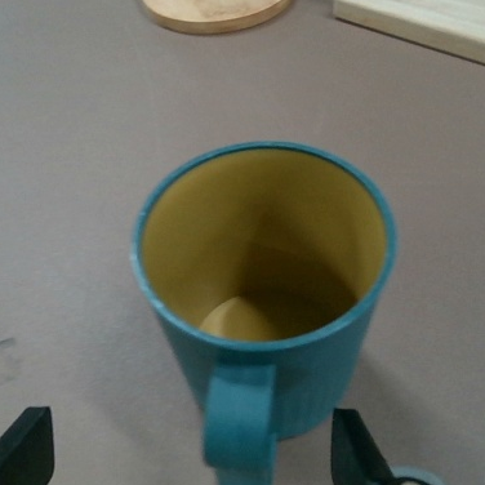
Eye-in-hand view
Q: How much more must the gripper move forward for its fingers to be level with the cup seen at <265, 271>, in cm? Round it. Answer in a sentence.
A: The gripper's remaining advance to be level with the cup seen at <265, 271> is 8 centimetres.
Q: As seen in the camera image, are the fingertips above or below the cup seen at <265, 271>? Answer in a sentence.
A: In the camera image, the fingertips are below the cup seen at <265, 271>.
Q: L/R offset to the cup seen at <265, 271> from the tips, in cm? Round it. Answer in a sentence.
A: To line the gripper up with the cup seen at <265, 271>, it needs to move 3 centimetres to the right.
